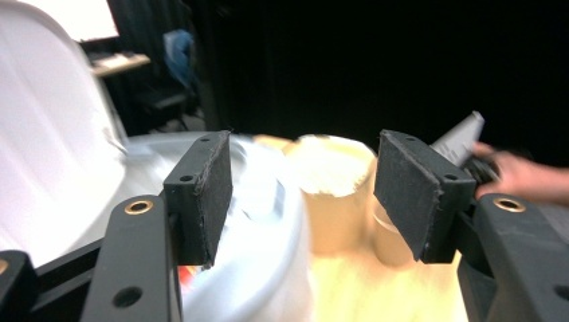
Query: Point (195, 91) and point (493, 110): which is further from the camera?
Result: Point (195, 91).
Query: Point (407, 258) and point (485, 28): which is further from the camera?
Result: Point (485, 28).
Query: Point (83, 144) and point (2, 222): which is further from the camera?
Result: Point (83, 144).
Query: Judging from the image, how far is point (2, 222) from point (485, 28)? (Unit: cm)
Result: 108 cm.
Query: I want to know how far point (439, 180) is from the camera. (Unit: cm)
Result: 8 cm.
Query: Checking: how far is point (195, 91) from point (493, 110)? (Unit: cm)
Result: 175 cm.
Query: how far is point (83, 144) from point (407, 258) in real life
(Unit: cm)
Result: 40 cm.
